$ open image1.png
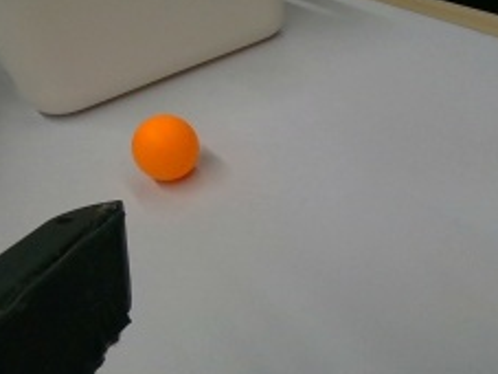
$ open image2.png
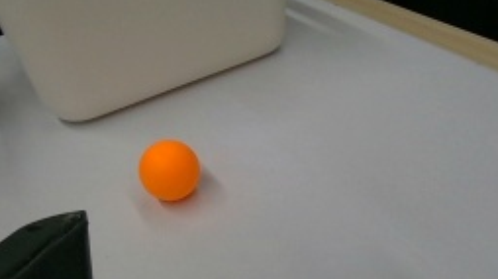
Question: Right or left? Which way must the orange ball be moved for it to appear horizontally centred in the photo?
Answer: right

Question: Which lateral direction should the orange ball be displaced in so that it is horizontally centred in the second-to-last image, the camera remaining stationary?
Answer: right

